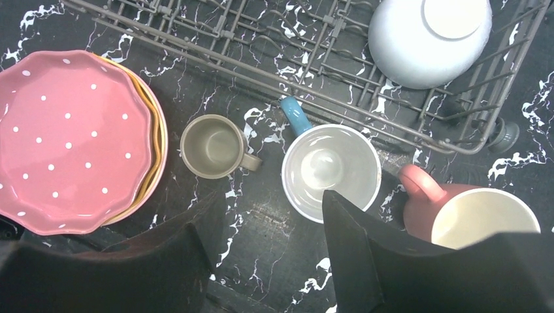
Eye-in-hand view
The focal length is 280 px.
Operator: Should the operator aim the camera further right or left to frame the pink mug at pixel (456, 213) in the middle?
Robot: Right
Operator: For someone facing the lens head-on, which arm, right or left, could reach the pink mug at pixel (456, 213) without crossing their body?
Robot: Left
